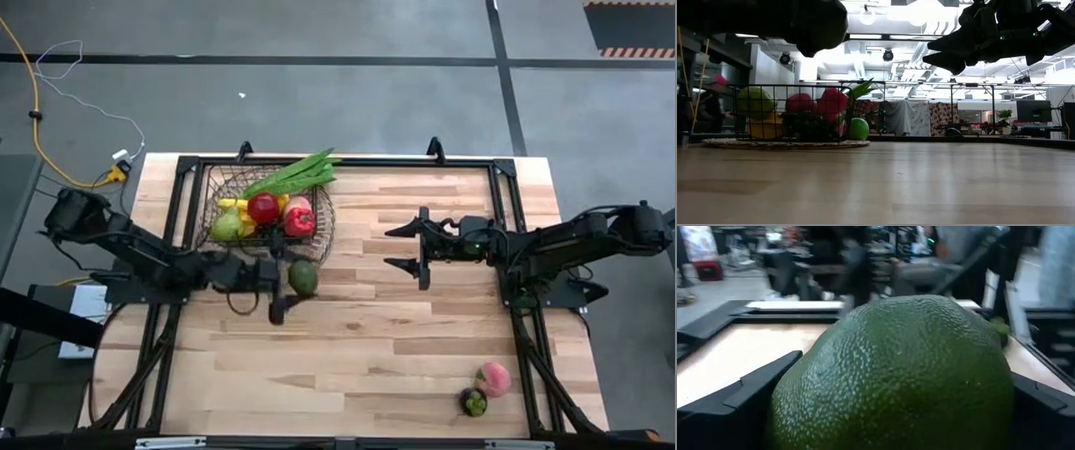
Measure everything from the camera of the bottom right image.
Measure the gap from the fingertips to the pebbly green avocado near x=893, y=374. 0.052 metres
